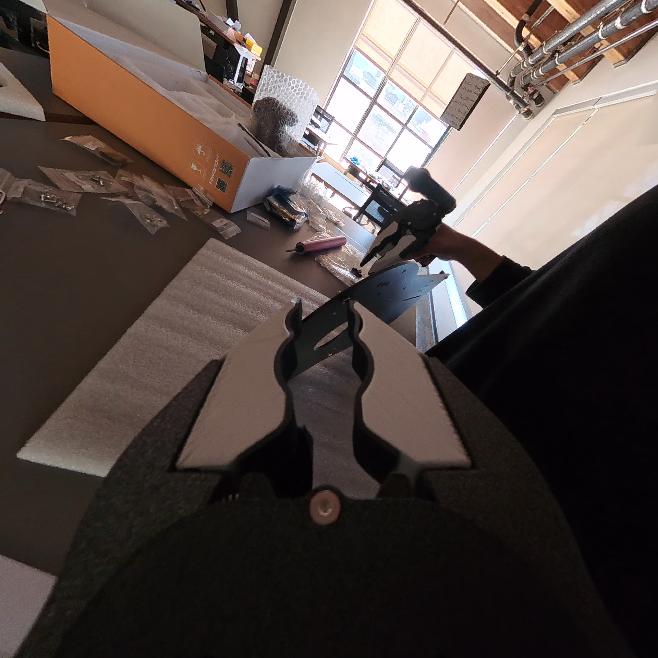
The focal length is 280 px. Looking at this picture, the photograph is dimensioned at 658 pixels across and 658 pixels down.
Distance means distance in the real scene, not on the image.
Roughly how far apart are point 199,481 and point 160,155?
19.17 inches

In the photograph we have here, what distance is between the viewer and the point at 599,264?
0.237 metres

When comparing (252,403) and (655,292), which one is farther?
(655,292)

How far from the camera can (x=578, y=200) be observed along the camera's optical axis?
2534 mm

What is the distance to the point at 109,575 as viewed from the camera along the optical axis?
0.046 m

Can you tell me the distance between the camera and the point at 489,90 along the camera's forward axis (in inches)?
184.25

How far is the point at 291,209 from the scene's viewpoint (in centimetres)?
51.3

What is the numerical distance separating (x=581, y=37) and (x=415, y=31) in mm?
2568

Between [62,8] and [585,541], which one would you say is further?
[62,8]

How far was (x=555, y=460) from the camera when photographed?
19.7 centimetres

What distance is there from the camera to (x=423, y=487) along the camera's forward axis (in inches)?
2.48

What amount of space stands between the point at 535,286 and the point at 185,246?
39.6 cm

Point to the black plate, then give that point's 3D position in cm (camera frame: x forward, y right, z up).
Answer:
(388,292), at (19.6, 4.2, 2.6)

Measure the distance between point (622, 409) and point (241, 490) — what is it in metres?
0.239

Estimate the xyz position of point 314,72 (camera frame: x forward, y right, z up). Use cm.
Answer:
(475.0, -24.5, 441.3)

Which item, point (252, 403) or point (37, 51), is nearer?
point (252, 403)

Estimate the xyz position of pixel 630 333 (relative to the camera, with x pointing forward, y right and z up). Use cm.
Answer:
(19.2, 21.0, -0.3)

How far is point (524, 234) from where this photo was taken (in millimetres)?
3016
